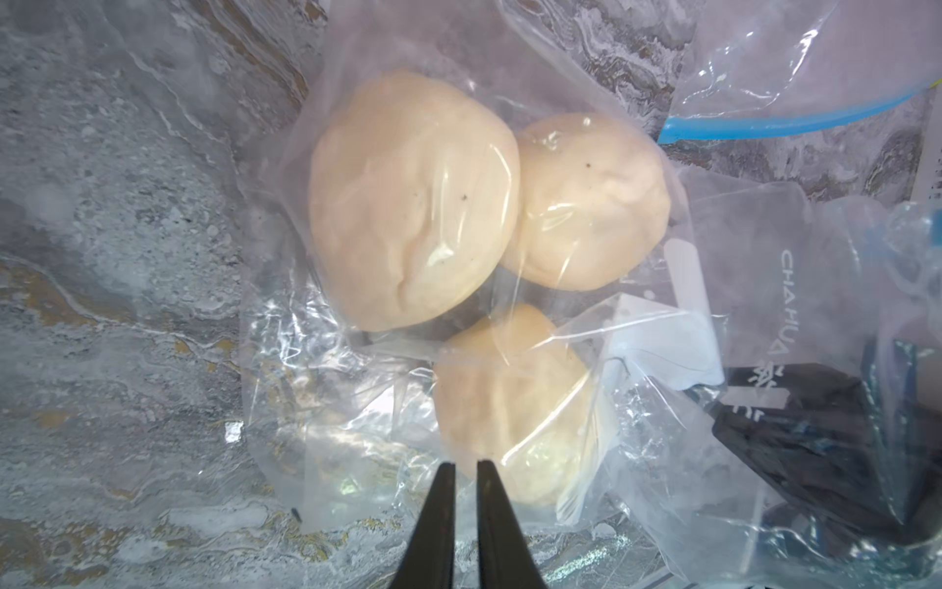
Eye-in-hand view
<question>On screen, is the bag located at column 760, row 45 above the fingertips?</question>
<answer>Yes.</answer>
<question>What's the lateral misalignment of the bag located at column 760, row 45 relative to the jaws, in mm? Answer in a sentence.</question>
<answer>To line the gripper up with the bag located at column 760, row 45, it needs to move 208 millimeters right.</answer>
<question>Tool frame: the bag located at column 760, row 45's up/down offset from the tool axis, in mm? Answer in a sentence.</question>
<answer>Looking through the wrist camera, the vertical separation between the gripper's forward line and the bag located at column 760, row 45 is 127 millimeters up.</answer>
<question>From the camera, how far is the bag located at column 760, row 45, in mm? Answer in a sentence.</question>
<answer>The picture puts the bag located at column 760, row 45 at a depth of 234 millimeters.</answer>
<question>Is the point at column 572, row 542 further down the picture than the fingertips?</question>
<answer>Yes.</answer>
